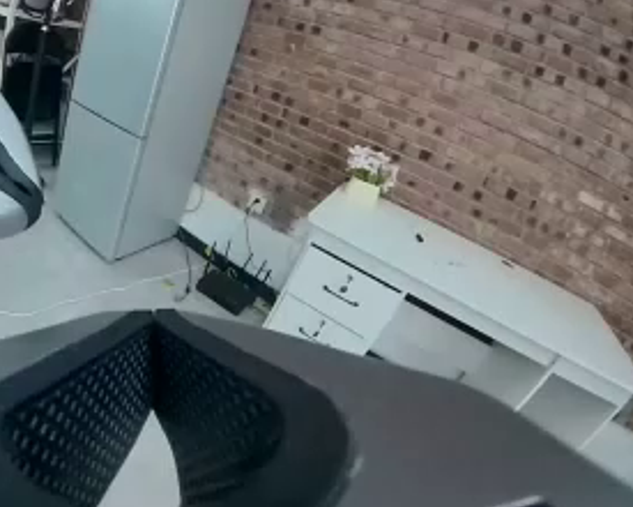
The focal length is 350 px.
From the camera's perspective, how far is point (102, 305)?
1332mm

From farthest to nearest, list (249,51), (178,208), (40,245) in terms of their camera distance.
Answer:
(178,208) → (249,51) → (40,245)

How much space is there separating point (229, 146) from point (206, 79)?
43.4 cm

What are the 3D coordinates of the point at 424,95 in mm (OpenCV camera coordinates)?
(497, -629, 1481)

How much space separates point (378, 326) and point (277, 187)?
2.994ft

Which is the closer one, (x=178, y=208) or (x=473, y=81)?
(x=473, y=81)

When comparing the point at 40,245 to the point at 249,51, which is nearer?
the point at 40,245

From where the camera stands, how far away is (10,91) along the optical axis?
1.366 meters

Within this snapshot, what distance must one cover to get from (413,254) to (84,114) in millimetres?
1488

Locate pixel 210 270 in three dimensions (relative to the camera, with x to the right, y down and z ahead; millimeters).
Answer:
(-551, 108, 1881)

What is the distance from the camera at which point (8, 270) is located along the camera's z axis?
113.6 cm

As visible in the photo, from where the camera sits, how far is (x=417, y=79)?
4.812ft

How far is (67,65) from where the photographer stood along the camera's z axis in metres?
1.586

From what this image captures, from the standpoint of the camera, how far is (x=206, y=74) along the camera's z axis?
1.428 metres

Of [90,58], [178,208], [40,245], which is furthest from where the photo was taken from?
[178,208]

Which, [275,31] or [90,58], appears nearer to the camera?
[90,58]

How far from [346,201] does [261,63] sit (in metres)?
0.859

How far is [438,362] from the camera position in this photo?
1.761 meters

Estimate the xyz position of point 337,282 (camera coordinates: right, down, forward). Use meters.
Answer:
(0.064, 0.088, 1.176)

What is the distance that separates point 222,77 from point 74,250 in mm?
1179

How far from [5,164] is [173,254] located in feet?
6.240

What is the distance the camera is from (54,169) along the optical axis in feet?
5.864

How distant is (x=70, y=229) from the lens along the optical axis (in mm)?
1568
